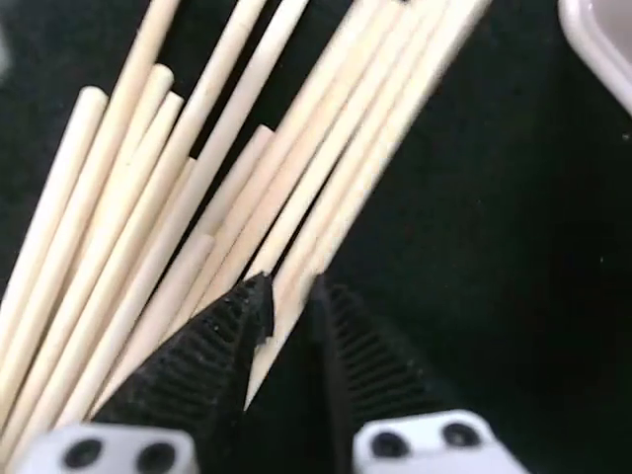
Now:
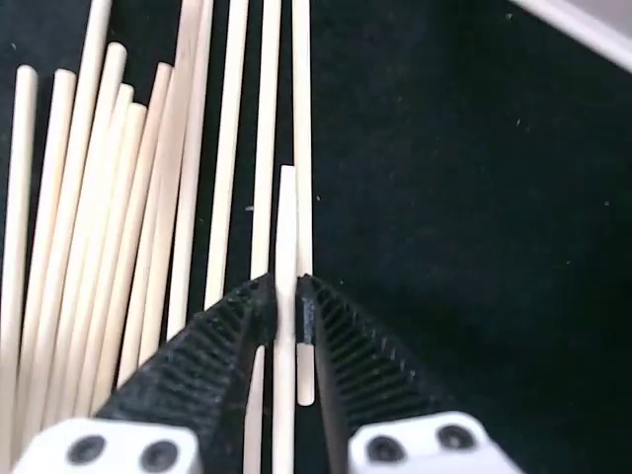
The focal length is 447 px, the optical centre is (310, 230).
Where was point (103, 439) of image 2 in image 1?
on the gripper
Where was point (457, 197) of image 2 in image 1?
[531, 329]
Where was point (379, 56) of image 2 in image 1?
[488, 142]
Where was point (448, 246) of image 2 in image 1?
[505, 379]
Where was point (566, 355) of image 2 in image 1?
out of view
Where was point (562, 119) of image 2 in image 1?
out of view
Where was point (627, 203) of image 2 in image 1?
out of view
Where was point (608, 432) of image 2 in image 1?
out of view
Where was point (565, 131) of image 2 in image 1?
out of view
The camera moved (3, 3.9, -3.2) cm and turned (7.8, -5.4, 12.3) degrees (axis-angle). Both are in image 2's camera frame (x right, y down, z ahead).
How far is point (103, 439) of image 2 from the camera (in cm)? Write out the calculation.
In image 1: it moves with the camera, so can't triangulate
Estimated depth ≈ 7.5 cm
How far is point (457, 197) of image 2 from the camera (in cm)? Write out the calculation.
In image 1: (531, 329)
Lens distortion: small
Without the rotation = (531, 329) rotated by (-7.8, 5.4, -12.3) degrees = (620, 343)
Parallax in x = 620 - 457 = 163 px
Pixels from centre = 620 - 310 = 310 px
Depth = (focal length × move right - pixels from centre × move ahead) / parallax = (447 × 3 - 310 × (-3.2)) / 163 = (1341 - (-992)) / 163 = 2333 / 163 = 14.3 cm
